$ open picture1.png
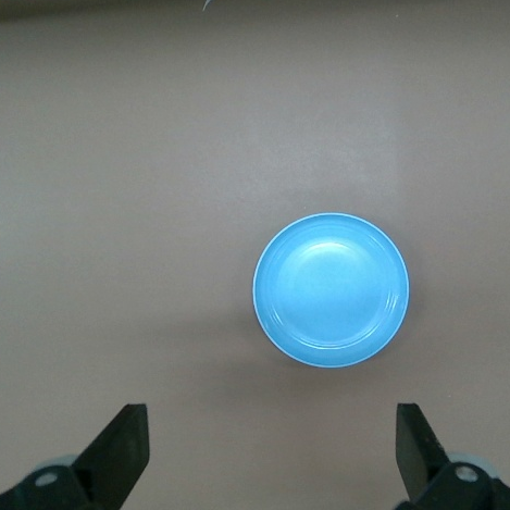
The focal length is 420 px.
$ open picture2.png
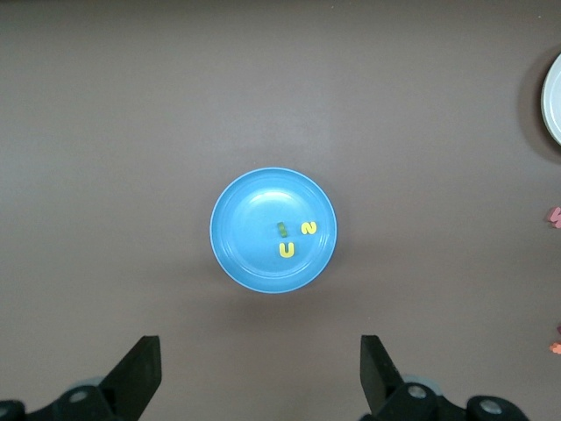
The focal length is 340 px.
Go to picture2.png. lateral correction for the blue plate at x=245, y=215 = Left 2.0 inches.
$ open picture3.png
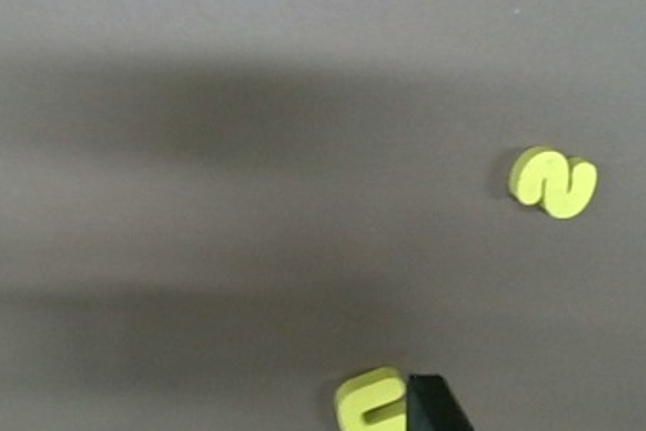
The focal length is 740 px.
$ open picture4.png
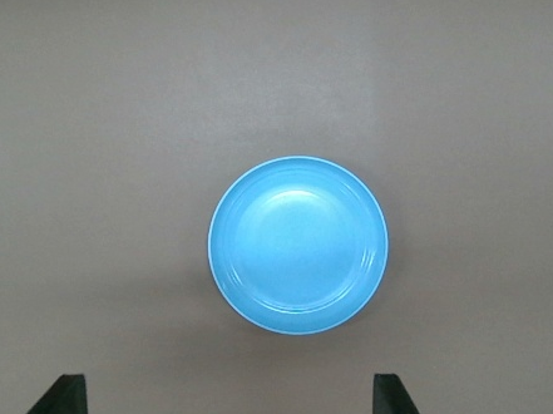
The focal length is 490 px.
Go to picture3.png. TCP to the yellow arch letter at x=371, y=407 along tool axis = 3.0 inches.
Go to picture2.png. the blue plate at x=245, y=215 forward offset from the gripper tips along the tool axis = 15.1 inches.
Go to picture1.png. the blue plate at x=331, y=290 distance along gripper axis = 15.2 inches.
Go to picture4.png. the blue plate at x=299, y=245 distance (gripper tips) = 15.4 inches.
